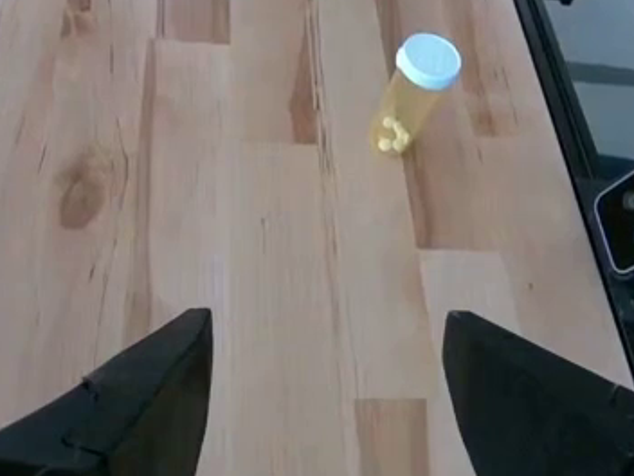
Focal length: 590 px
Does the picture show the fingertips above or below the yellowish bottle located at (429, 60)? Below
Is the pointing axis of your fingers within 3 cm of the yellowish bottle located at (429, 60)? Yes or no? No
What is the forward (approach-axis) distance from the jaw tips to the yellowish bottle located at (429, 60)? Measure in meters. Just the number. 0.165
